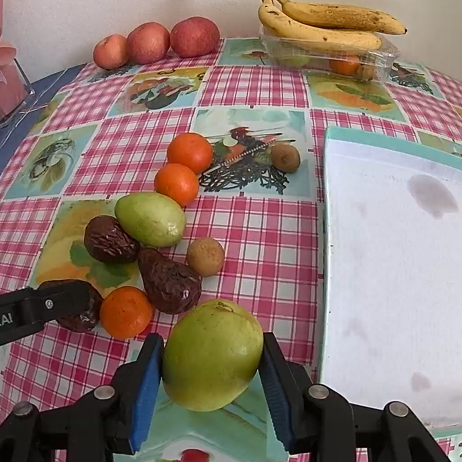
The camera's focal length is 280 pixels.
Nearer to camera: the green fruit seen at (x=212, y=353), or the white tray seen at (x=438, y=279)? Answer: the green fruit
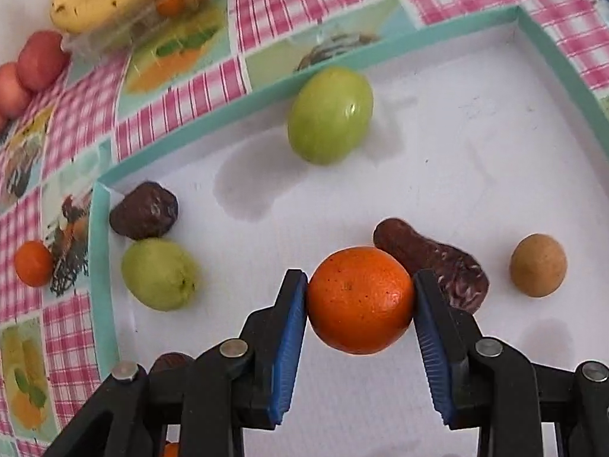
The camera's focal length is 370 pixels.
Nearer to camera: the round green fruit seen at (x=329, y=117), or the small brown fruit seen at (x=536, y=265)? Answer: the small brown fruit
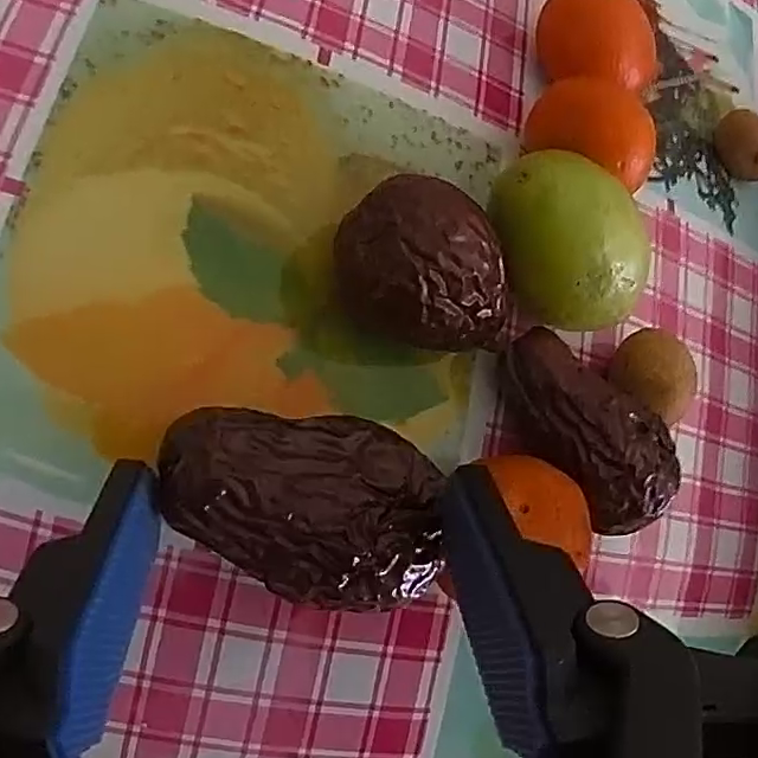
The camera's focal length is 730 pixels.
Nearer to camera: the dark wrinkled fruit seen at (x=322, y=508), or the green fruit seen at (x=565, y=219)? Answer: the dark wrinkled fruit
